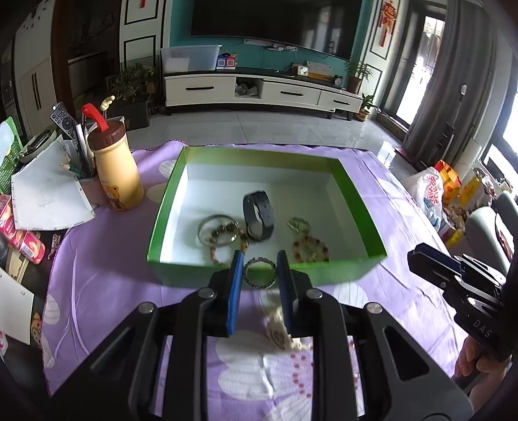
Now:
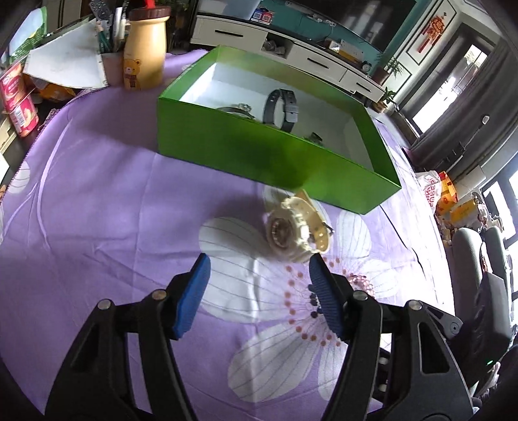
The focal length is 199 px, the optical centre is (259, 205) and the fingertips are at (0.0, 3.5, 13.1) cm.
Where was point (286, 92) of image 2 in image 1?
[257, 195]
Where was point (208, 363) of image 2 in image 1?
out of view
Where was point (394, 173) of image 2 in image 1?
[382, 244]
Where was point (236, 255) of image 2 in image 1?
[248, 357]
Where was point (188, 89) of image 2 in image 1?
[167, 223]
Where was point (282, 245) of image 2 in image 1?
[282, 345]
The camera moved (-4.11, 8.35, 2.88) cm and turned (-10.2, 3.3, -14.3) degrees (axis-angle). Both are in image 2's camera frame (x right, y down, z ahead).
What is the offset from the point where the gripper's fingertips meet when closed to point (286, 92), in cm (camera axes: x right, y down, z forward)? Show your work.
Same point in image 1: (257, 195)
Lens distortion: too large to triangulate
Depth ≈ 21.9 cm
Right of the camera ≈ 3.4 cm
Down from the camera ≈ -14.1 cm
Offset = (right, down, depth) - fingertips = (3.4, -14.1, 21.9) - (0.0, 3.5, 13.1) = (3.4, -17.6, 8.8) cm
Between the fingers? no
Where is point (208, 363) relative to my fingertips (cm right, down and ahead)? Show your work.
Same point in image 1: out of view, so can't triangulate
Depth ≈ 11.6 cm
Right of the camera ≈ -4.0 cm
Down from the camera ≈ 12.4 cm
Offset = (right, down, depth) - fingertips = (-4.0, 12.4, 11.6) - (0.0, 3.5, 13.1) = (-4.0, 8.9, -1.5) cm
Between the fingers? no
